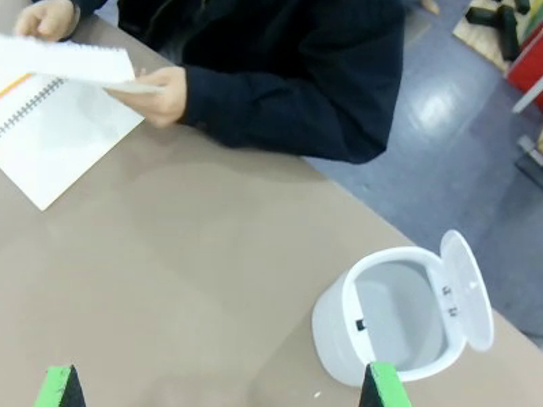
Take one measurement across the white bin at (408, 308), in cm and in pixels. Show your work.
Actual span ≈ 13.5 cm
Opposite edges: (381, 251), (418, 379)
Span in the image = √((418 - 381)² + (379 - 251)²) = 133 px
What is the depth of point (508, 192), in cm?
179.1
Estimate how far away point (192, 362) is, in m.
0.569
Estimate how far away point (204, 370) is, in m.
0.568
